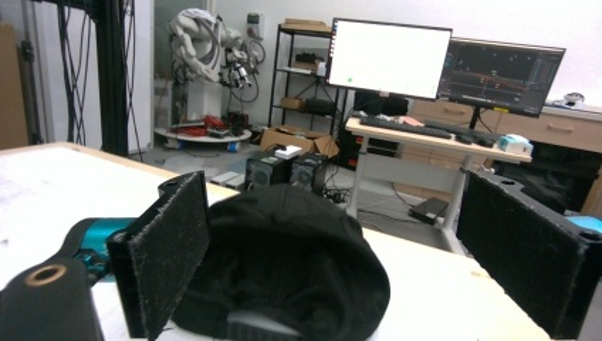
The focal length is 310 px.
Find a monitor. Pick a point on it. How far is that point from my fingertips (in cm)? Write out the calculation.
Where the fingertips would meet: at (325, 187), depth: about 11.2 cm
Monitor: at (385, 54), depth: about 166.4 cm
Ahead = object depth - fingertip depth = 166.4 - 11.2 = 155.2 cm
Right of the fingertips: about 44.7 cm
Down from the fingertips: about -62.8 cm
Straight-line distance = sqrt(ahead^2 + right^2 + down^2) = sqrt(155.2^2 + 44.7^2 + (-62.8)^2) = 173.3 cm
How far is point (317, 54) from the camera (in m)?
3.296
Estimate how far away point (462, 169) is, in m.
1.773
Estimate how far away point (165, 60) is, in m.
3.199
